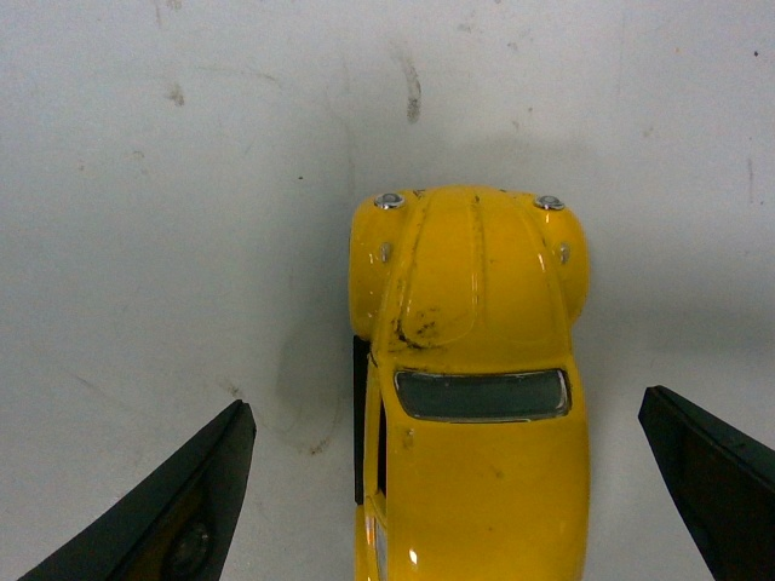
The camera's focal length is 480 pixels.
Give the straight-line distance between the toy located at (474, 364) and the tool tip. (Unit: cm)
The toy located at (474, 364) lies roughly 2.1 cm from the fingertips.
